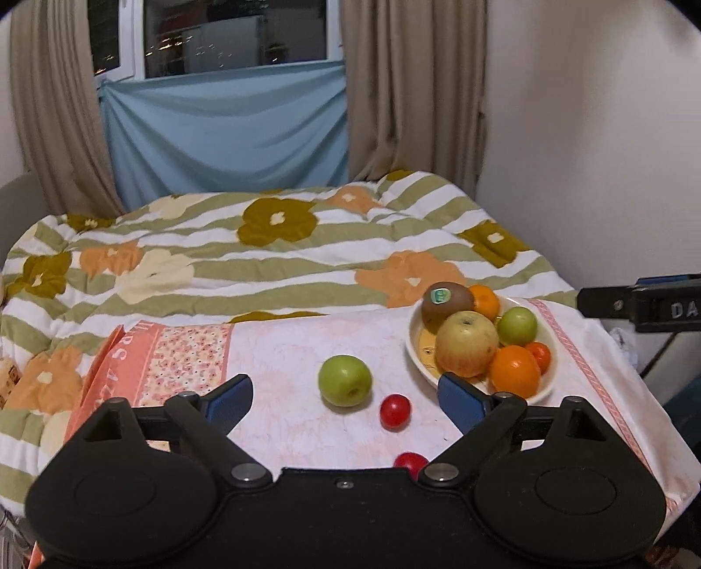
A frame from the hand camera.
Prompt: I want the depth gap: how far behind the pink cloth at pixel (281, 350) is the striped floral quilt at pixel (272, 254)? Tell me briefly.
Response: Depth difference is 49.6 cm.

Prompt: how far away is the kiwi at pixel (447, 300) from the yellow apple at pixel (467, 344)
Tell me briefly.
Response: ~6.9 cm

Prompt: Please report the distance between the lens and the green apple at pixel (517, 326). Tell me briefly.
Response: The green apple at pixel (517, 326) sits about 35.3 cm away.

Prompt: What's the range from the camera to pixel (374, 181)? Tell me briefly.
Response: It's 134.5 cm away.

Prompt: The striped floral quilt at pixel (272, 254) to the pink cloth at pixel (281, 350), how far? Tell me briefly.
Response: They're about 54.7 cm apart.

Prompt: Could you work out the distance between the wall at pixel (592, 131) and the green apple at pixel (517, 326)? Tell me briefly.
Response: Around 89.6 cm, point to point.

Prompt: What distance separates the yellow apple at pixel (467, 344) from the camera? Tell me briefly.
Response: Depth: 31.8 cm.

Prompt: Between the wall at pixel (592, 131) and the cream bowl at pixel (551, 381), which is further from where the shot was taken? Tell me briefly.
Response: The wall sits farther back.

